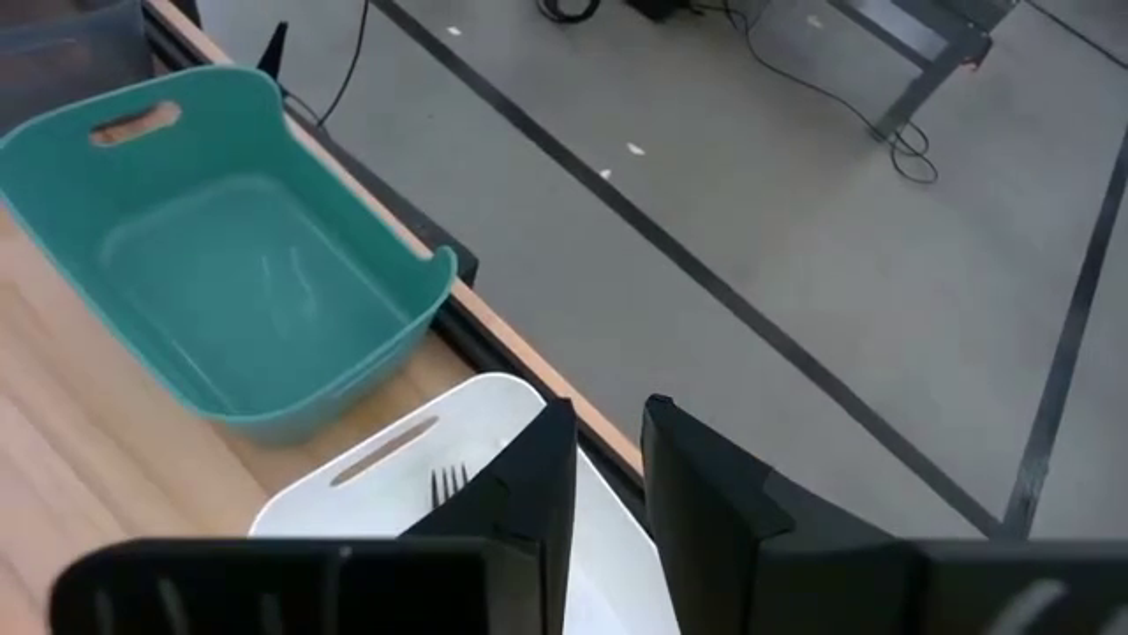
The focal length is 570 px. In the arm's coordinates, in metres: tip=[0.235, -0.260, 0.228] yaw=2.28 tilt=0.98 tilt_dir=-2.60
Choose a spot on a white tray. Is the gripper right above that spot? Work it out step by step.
White tray: at (371, 503)
Spot straight below the gripper: (469, 598)
Gap right in the image: about -0.057 m
Gap up in the image: about 0.040 m
Image right, in the arm's axes = (cos(yaw), sin(yaw)) = (cos(2.28), sin(2.28)) = (-0.651, 0.759)
Image up, in the arm's axes = (-sin(yaw), cos(yaw)) = (-0.759, -0.651)
Move = gap right * image right + gap up * image up = -0.057 * (-0.651, 0.759) + 0.040 * (-0.759, -0.651) = (0.007, -0.069) m
Target = tip + move = (0.235, -0.260) + (0.007, -0.069) = (0.242, -0.329) m
Length of the move = sqrt(0.007^2 + (-0.069)^2) = 0.069 m
Lined up (within 0.02 m)? 0.069 >= 0.02, so no
